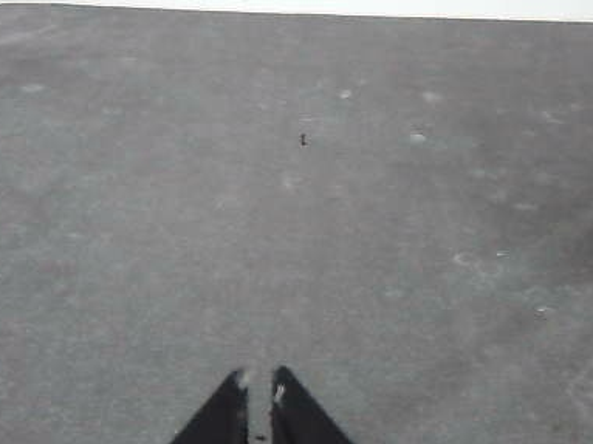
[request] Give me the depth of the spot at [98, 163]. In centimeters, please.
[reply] 43.1 cm.
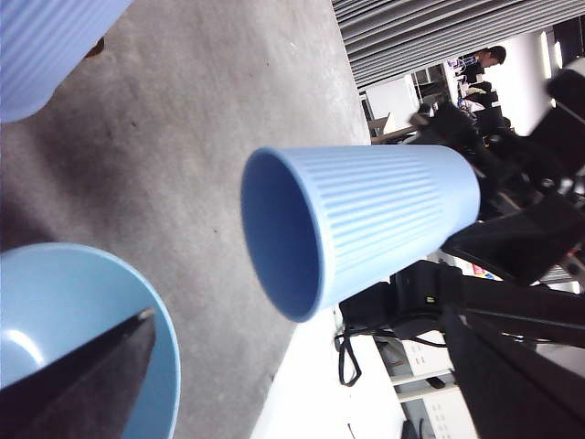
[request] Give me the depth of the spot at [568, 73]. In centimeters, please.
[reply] 25.4 cm.
